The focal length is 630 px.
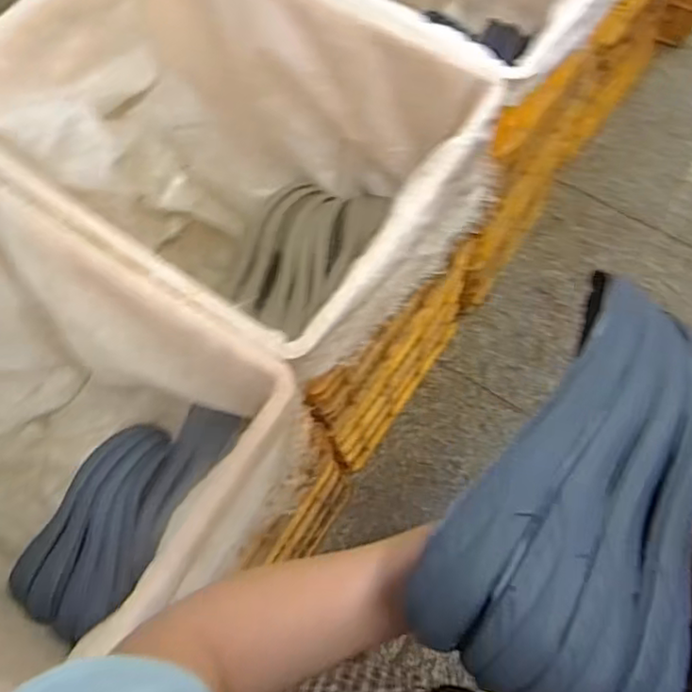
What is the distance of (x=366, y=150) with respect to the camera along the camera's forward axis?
103.7cm

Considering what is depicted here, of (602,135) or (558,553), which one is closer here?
(558,553)

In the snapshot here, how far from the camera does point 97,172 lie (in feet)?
3.315

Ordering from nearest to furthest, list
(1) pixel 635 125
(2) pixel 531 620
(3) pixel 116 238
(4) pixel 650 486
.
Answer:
1. (2) pixel 531 620
2. (4) pixel 650 486
3. (3) pixel 116 238
4. (1) pixel 635 125

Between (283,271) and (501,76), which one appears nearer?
(501,76)

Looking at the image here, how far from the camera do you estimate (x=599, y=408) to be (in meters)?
0.387

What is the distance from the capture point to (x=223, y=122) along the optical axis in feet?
3.754

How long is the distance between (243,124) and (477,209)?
0.457 m

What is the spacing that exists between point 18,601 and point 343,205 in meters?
0.790

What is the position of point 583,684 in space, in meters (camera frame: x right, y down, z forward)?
(0.131, 0.186, 0.338)

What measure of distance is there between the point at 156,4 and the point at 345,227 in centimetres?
47.2

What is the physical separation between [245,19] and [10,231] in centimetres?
46.8

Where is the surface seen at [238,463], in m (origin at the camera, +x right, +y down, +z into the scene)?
(-0.110, 0.122, 0.661)

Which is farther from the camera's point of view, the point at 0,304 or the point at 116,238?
the point at 0,304

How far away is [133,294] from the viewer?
755 mm

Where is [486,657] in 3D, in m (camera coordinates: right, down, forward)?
(0.077, 0.170, 0.340)

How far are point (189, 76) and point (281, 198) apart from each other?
0.891 feet

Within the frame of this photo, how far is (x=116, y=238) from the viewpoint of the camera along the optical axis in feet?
2.481

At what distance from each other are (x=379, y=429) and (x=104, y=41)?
0.913m

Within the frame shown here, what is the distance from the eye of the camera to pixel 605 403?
1.272 feet

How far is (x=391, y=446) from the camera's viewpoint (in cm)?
143.8

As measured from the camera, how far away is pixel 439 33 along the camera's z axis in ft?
2.720

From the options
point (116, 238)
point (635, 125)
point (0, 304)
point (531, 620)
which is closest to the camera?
point (531, 620)
